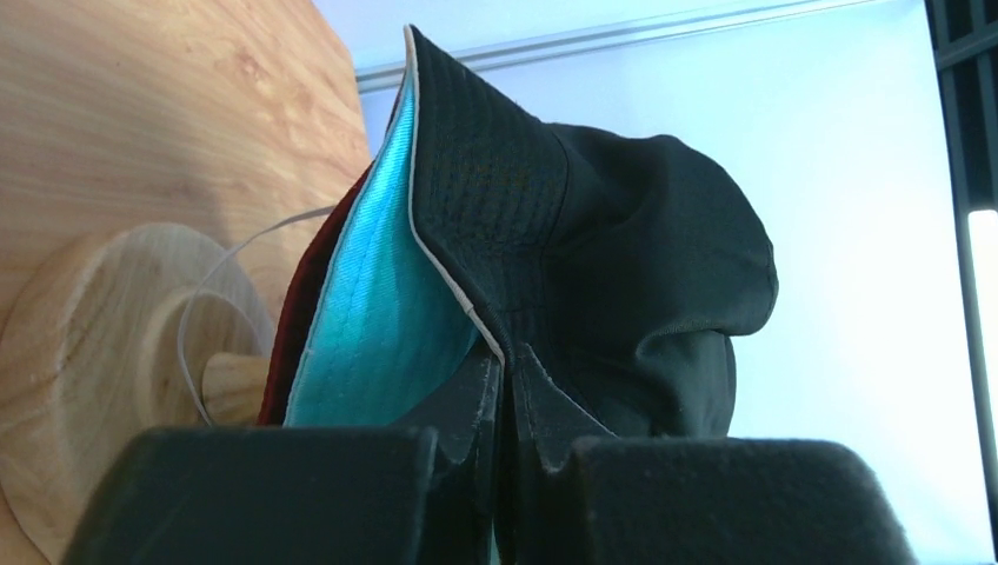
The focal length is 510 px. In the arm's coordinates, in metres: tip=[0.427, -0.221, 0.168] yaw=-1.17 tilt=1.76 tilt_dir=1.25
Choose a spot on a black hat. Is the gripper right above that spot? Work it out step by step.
Black hat: pixel (591, 232)
Going straight down, the gripper lands: left of the picture
Error right in the picture ≈ -0.029 m, after correcting for the viewing angle (in raw pixels, the point is right of the landing spot)
Error up in the picture ≈ 0.030 m
Picture right, in the arm's axes = (cos(yaw), sin(yaw)) = (cos(-1.17), sin(-1.17)) = (0.390, -0.921)
Picture up, in the arm's axes = (-sin(yaw), cos(yaw)) = (0.921, 0.390)
Move = error right × picture right + error up × picture up = -0.029 × (0.390, -0.921) + 0.030 × (0.921, 0.390) = (0.016, 0.038) m
Goal = tip + move = (0.427, -0.221) + (0.016, 0.038) = (0.443, -0.183) m
Distance to move = √(0.016² + 0.038²) = 0.041 m
Lined up (within 0.02 m)? 0.041 ≥ 0.02, so no
